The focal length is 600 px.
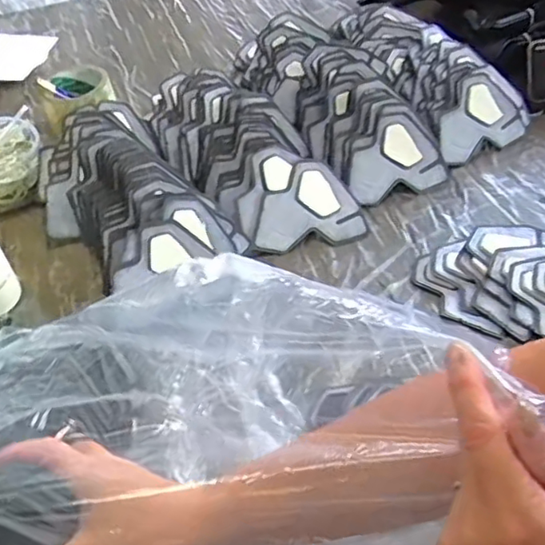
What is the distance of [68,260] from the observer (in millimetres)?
694

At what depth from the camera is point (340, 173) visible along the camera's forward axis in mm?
702

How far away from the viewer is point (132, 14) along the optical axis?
3.423 ft

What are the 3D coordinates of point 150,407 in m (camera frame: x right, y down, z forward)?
(-0.103, 0.116, 0.515)

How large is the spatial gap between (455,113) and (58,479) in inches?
24.22

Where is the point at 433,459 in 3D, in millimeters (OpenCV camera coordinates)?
(83, 96, 299)

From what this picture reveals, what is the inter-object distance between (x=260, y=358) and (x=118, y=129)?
35.0cm

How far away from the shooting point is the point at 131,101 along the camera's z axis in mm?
898

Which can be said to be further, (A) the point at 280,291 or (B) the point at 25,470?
(A) the point at 280,291

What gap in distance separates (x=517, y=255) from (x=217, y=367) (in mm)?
335

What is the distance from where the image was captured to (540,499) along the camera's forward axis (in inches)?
9.10

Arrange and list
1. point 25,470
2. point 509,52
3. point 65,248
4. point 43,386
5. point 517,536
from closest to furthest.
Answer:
1. point 517,536
2. point 25,470
3. point 43,386
4. point 65,248
5. point 509,52

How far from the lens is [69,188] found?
697 millimetres

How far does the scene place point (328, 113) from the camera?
0.74m

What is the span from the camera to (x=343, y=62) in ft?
2.45

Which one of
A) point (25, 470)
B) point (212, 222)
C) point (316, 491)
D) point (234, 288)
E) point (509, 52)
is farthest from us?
point (509, 52)

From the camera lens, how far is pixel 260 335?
52.6cm

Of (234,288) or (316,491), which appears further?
(234,288)

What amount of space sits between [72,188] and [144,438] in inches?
12.59

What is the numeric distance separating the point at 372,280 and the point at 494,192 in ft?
0.69

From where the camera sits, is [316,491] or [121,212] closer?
[316,491]

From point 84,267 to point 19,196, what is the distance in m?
0.14

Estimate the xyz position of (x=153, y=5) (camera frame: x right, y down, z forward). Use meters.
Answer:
(-0.203, -0.459, 1.054)
